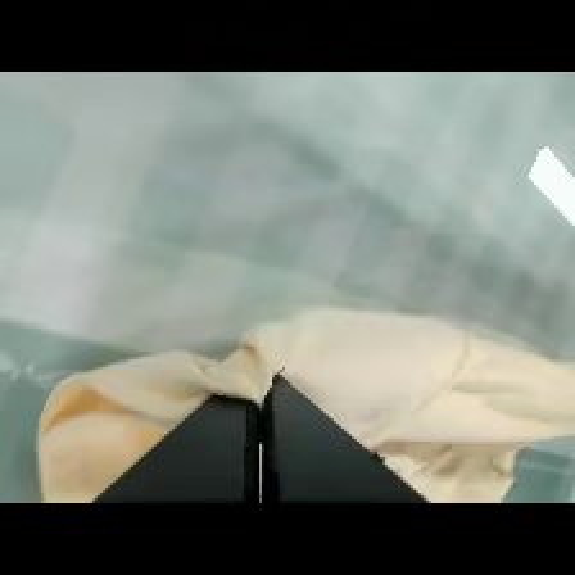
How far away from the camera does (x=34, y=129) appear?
9.76 inches

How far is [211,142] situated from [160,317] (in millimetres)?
91

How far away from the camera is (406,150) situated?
1.320 feet

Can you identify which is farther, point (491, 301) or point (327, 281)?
point (491, 301)

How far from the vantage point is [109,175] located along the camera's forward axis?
273mm

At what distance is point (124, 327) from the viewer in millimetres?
300

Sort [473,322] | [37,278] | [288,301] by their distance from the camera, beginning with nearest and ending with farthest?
1. [37,278]
2. [288,301]
3. [473,322]

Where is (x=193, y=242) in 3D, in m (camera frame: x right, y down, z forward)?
(-0.037, -0.028, 0.313)

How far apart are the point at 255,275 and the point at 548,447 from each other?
54.7cm

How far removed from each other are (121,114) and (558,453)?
70.1 centimetres

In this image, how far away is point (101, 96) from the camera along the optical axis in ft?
0.857

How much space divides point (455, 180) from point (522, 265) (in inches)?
6.02

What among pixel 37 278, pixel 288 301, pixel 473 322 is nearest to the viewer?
pixel 37 278

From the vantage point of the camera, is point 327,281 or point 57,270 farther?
point 327,281

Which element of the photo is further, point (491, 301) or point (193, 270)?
point (491, 301)

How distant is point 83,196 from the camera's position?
269 millimetres

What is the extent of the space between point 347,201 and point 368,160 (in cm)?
2.9

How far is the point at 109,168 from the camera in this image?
0.272 meters

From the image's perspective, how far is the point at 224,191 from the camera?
0.317 meters

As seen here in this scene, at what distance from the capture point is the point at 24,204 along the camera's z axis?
25.3 centimetres

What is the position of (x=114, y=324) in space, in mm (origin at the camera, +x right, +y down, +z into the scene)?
(-74, 13, 296)

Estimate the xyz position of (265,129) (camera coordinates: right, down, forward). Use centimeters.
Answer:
(-0.1, -8.8, 32.2)

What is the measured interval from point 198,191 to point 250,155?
0.036m
